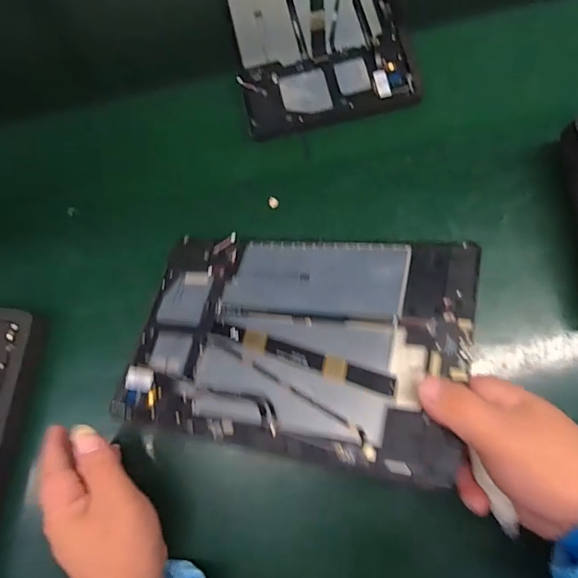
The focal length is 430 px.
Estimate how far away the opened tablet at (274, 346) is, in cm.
29.5
